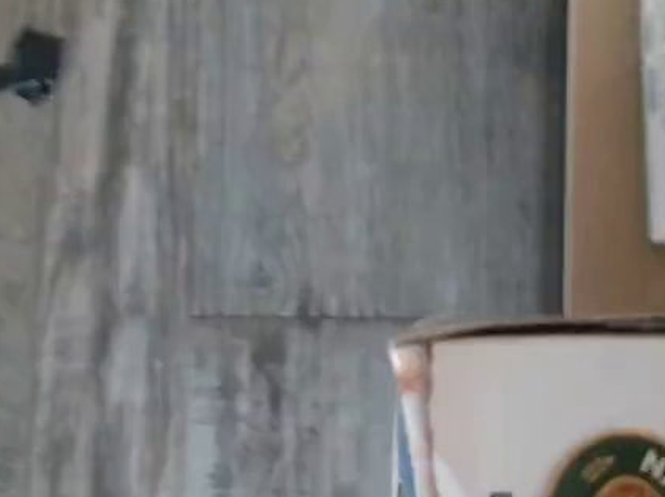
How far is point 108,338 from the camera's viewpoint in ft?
1.453

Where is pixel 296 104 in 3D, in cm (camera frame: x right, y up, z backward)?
(-1.7, 6.7, -44.8)

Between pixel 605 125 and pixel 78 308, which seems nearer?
pixel 605 125

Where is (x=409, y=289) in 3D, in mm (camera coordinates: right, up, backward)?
(35, -19, -433)

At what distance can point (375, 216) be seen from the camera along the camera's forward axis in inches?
17.27

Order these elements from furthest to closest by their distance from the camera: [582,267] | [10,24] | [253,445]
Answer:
1. [10,24]
2. [253,445]
3. [582,267]

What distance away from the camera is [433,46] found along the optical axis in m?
0.446

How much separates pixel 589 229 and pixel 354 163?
130mm

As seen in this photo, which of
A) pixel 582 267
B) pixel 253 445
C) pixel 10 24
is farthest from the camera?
pixel 10 24

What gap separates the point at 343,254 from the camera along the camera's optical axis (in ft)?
1.436

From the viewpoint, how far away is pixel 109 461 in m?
0.437

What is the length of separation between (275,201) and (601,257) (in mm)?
159

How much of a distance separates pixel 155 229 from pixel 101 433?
0.095m

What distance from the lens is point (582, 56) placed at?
1.177 feet

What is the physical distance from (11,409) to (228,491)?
0.105 m

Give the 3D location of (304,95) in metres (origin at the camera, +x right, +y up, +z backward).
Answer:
(-0.013, 0.072, -0.448)

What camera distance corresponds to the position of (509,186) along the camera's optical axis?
435mm

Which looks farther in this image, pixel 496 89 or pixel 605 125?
pixel 496 89

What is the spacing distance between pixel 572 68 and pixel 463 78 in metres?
0.090

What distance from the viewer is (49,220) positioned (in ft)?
1.484

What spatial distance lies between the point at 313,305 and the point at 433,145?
0.092 meters

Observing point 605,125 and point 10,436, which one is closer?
point 605,125

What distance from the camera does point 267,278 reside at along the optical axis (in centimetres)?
43.9
